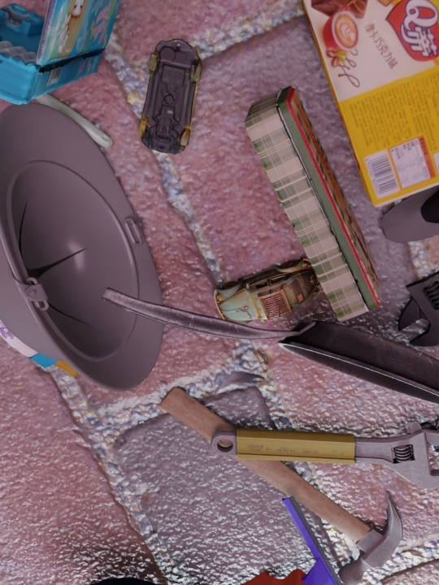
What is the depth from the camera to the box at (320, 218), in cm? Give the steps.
Opposite edges: (265, 98), (365, 312)
Real span across the view ≈ 21.6 cm
Apparent span = √((365 − 265)² + (312 − 98)²) = 236 px
Focal length ≈ 750 px
Depth = focal length × real span / apparent span = 750 × 21.6 / 236 = 68.6 cm
